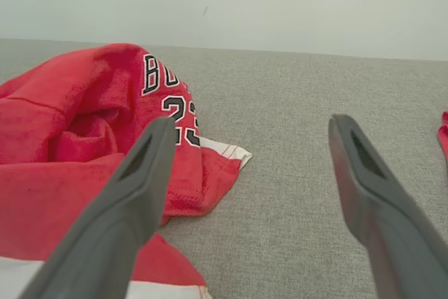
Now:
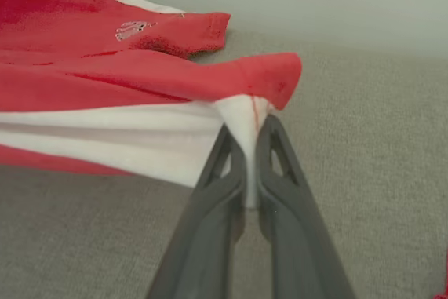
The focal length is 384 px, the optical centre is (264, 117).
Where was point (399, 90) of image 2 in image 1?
[391, 65]
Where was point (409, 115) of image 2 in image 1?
[401, 74]
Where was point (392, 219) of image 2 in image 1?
[404, 110]
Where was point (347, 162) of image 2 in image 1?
[368, 90]
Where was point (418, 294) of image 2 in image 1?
[429, 135]
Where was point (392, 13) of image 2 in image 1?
[372, 48]
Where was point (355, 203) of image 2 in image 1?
[378, 104]
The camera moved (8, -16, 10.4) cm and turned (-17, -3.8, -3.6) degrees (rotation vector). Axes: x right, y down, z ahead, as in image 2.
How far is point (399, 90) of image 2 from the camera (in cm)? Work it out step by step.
Same point in image 1: (391, 65)
Lens distortion: small
Without the rotation = (391, 65) rotated by (17, 3.8, 3.6) degrees = (440, -53)
Disparity in y = -53 − 90 = -143 px
Pixels from centre = -53 − 117 = -170 px
Depth = (focal length × move down − pixels from centre × move ahead) / disparity = (384 × (-16) − (-170) × 10.4) / (-143) = (-6144 − (-1768)) / (-143) = -4376 / (-143) = 30.6 cm
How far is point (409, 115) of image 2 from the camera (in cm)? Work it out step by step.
Same point in image 1: (401, 74)
Lens distortion: small
Without the rotation = (401, 74) rotated by (17, 3.8, 3.6) degrees = (450, -41)
Disparity in y = -41 − 115 = -156 px
Pixels from centre = -41 − 117 = -158 px
Depth = (focal length × move down − pixels from centre × move ahead) / disparity = (384 × (-16) − (-158) × 10.4) / (-156) = (-6144 − (-1643.2)) / (-156) = -4500.8 / (-156) = 28.9 cm
